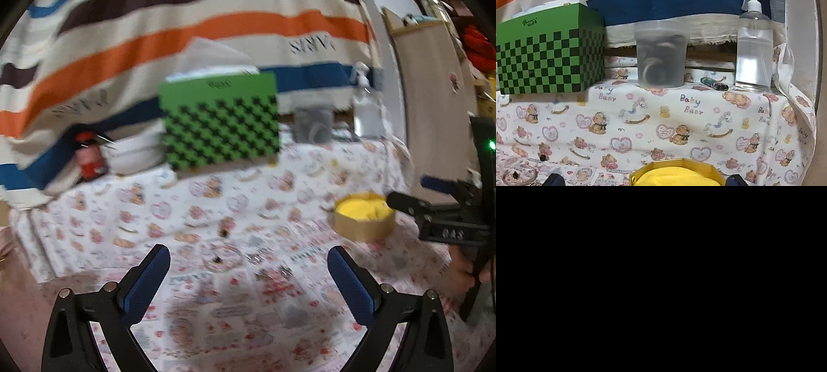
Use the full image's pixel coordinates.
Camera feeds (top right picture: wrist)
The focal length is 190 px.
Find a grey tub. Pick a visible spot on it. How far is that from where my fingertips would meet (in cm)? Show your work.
Where the fingertips would meet: at (647, 172), depth ≈ 12.9 cm
Grey tub: at (661, 60), depth ≈ 27.8 cm
Ahead = object depth − fingertip depth = 27.8 − 12.9 = 14.9 cm
Right of the fingertips ≈ 2.3 cm
Down from the fingertips ≈ -12.8 cm
Straight-line distance = √(ahead² + right² + down²) = √(14.9² + 2.3² + (-12.8)²) = 19.8 cm
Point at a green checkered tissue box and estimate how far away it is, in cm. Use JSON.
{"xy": [551, 54], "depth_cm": 24.3}
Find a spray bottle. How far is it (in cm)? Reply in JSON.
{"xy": [754, 47], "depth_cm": 28.0}
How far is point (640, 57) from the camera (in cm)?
29.3
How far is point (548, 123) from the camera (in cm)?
30.4
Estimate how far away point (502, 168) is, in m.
0.281
